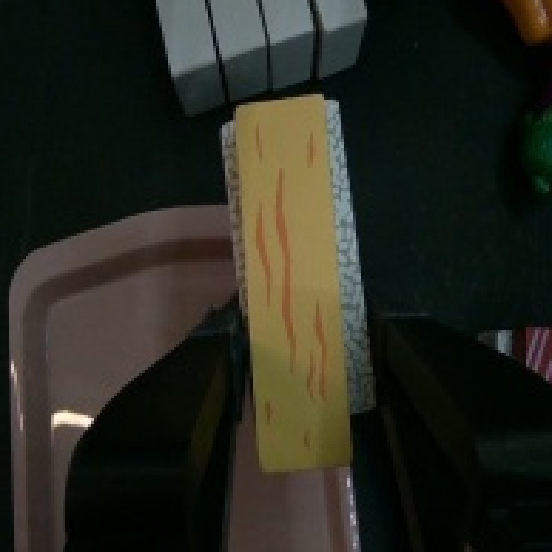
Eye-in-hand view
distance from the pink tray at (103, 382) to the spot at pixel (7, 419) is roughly 4.3 cm
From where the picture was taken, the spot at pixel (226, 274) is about 20.9 cm away.
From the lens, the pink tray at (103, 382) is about 20.2 cm away.
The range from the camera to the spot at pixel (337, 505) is 19.6 cm.
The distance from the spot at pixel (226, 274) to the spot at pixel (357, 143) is 8.1 cm.
